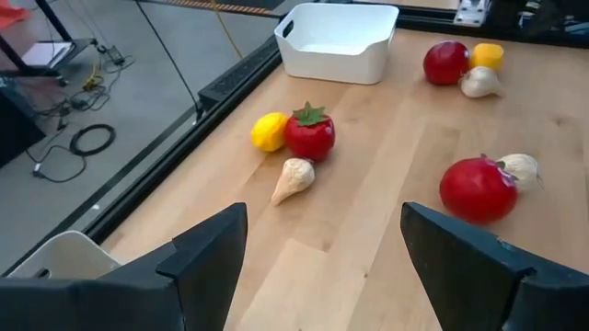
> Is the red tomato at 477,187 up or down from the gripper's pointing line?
down
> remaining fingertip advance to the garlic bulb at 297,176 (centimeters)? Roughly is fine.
around 24 centimetres
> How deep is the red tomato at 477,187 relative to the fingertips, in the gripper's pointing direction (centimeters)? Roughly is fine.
around 17 centimetres
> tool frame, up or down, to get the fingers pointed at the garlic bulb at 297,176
down
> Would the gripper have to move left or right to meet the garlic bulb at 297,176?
left
